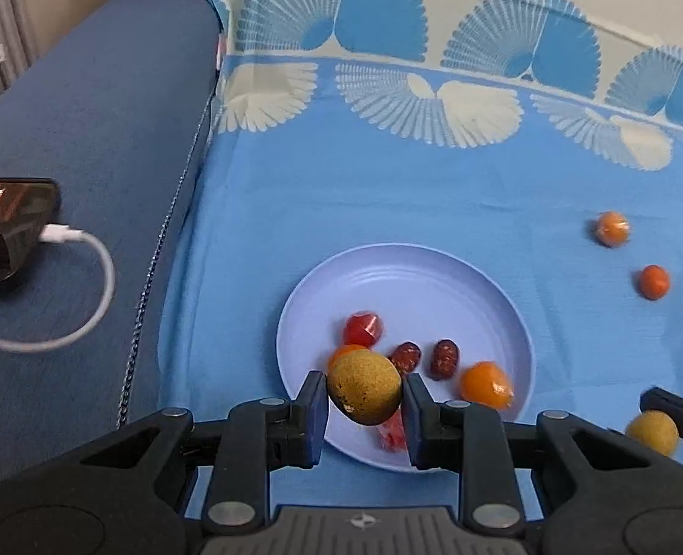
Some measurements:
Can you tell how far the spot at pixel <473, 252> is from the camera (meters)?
It's 0.432 m away.
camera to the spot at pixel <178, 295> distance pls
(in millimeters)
Maybe 364 mm.
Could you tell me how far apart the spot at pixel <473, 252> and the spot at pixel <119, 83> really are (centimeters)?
Somewhere around 37.2 cm.
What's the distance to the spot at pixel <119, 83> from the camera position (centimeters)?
33.5 cm.
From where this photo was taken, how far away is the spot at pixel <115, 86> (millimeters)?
Approximately 331 mm.
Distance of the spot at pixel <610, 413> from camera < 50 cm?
yes
